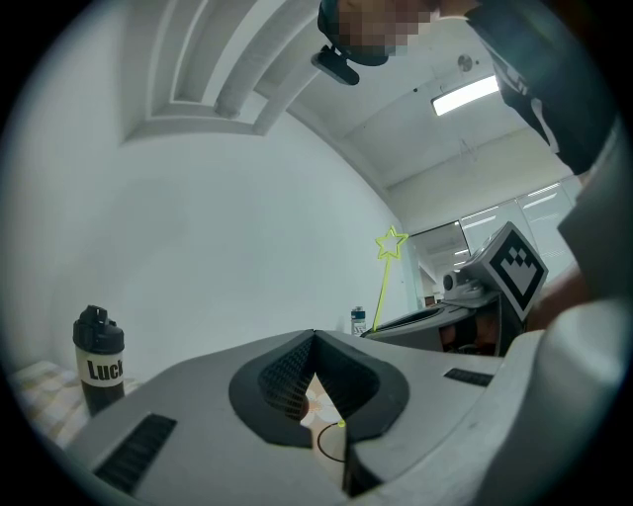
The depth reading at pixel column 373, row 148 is two thousand seventy millimetres.
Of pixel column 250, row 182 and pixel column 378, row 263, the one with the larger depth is pixel column 378, row 263.
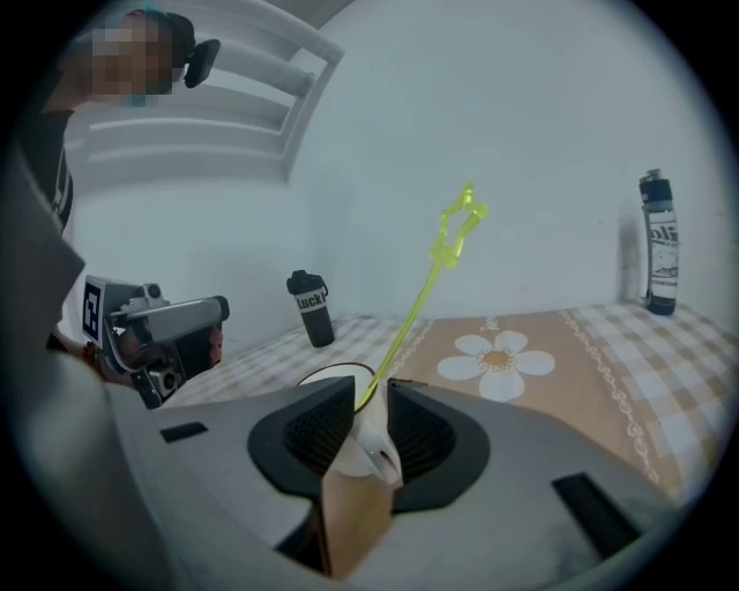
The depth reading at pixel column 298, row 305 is four hundred forty-seven millimetres.
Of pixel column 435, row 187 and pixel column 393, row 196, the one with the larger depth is pixel column 393, row 196.
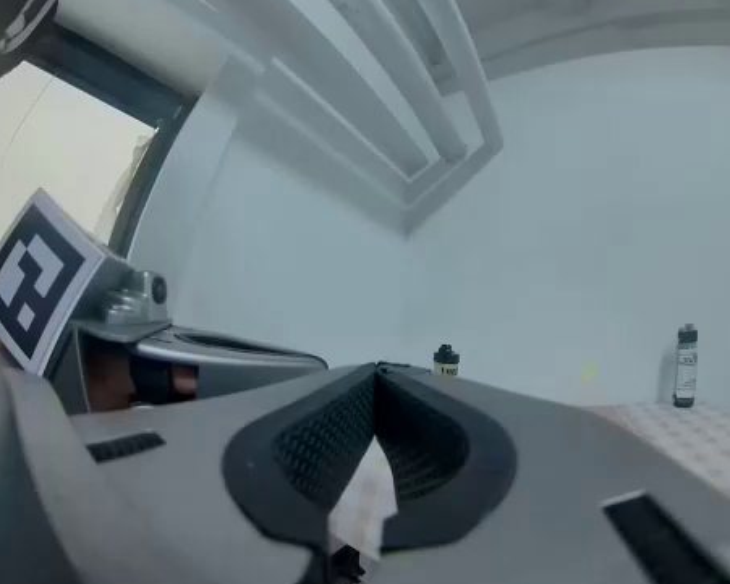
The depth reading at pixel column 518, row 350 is eight hundred forty-six millimetres.
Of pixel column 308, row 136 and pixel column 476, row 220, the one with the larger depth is pixel column 476, row 220.
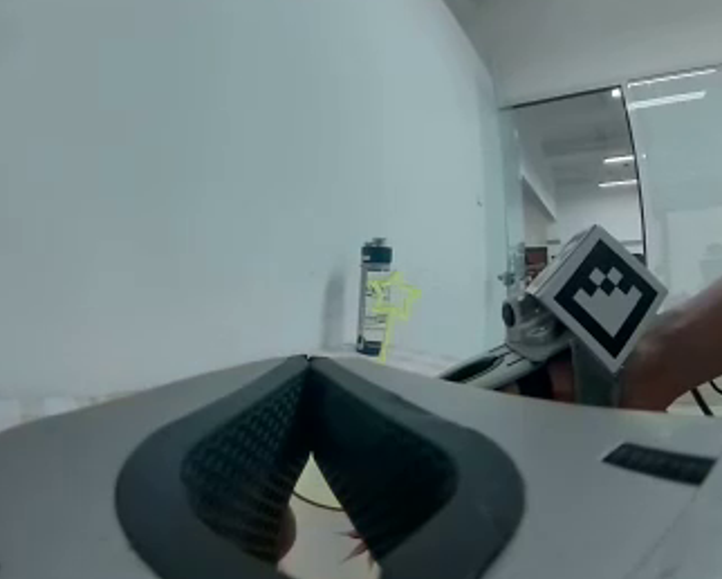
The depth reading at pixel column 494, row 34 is two thousand one hundred eighty-three millimetres.
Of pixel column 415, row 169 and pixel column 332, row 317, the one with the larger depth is pixel column 415, row 169.
